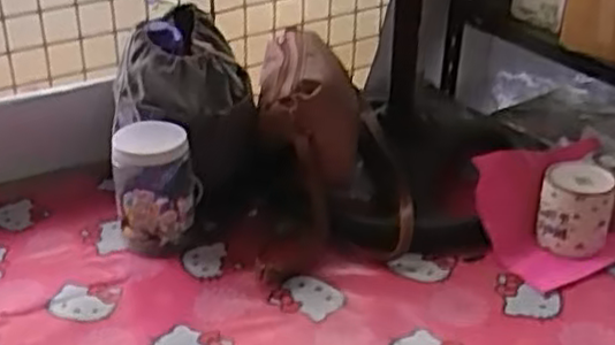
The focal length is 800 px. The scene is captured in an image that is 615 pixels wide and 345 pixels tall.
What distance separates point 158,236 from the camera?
1.031 meters

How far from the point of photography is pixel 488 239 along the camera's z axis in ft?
3.496

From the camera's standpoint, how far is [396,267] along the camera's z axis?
1.023 m

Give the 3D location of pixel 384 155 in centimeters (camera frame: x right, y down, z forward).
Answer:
(10.0, -2.3, 111.8)

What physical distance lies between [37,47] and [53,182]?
20.1 cm

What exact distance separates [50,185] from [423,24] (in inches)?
27.47

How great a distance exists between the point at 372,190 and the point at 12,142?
52.5 cm

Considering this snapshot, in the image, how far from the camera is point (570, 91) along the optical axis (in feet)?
5.151

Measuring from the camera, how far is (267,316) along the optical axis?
94.5 centimetres

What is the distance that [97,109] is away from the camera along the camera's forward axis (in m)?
1.164

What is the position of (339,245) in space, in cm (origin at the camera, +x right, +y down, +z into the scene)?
(3.8, 9.5, 106.9)

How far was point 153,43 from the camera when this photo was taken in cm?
104.8

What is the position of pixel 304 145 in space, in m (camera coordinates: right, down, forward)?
(-0.006, -0.036, 1.055)

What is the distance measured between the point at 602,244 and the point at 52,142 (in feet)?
2.470

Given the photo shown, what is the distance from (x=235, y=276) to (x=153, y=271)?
108mm

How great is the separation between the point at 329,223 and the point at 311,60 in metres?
0.232

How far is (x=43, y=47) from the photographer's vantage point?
112.9 centimetres

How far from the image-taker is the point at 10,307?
0.944 metres
